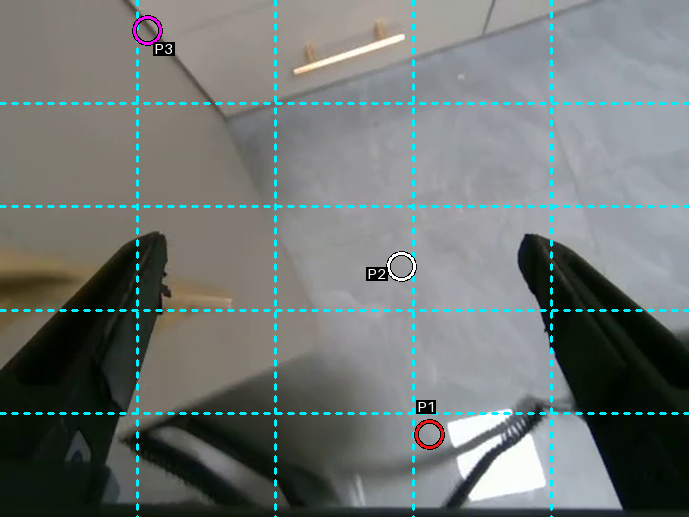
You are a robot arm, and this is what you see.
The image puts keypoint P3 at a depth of 514 mm.
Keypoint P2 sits 783 mm from the camera.
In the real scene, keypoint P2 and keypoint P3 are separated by 493 mm, point to point.
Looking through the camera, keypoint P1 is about 750 mm away.
